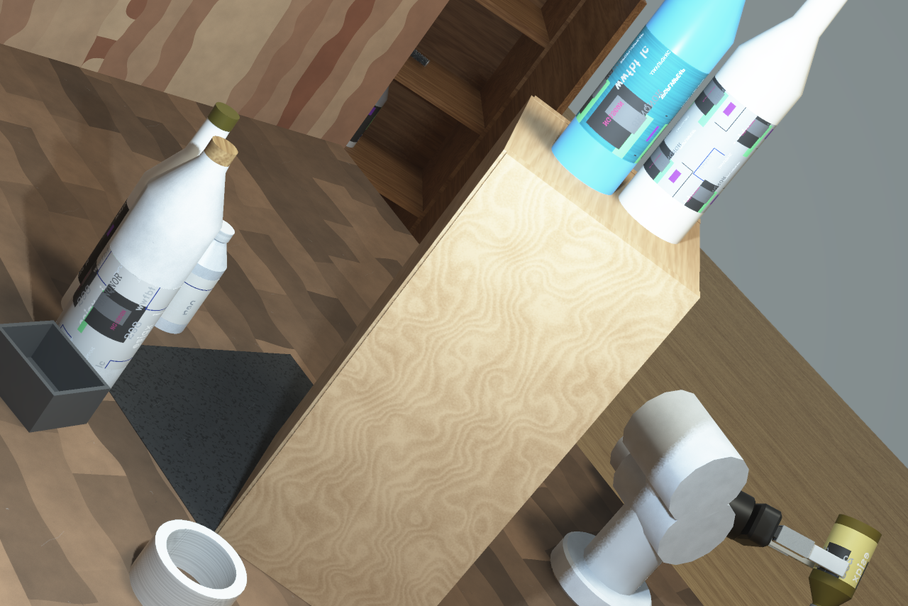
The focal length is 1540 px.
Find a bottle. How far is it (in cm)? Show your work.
Position in the image: (147, 260)
Edge pixels: (82, 353), (228, 141)
Apparent size = √((228 − 82)² + (353 − 141)²) = 257 px
Physical size ≈ 27.4 cm
Depth = focal length × physical size ÷ apparent size = 1540 × 27.4 ÷ 257 = 164.2 cm
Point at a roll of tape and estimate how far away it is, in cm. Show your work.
Position in the image: (192, 558)
Edge pixels: (133, 563), (242, 563)
Apparent size = 242 − 133 = 109 px
Physical size ≈ 10.4 cm
Depth = focal length × physical size ÷ apparent size = 1540 × 10.4 ÷ 109 = 146.9 cm
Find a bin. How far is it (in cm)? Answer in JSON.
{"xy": [54, 370], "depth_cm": 160.4}
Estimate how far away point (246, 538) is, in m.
1.57
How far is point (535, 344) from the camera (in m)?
1.45
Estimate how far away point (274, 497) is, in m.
1.55
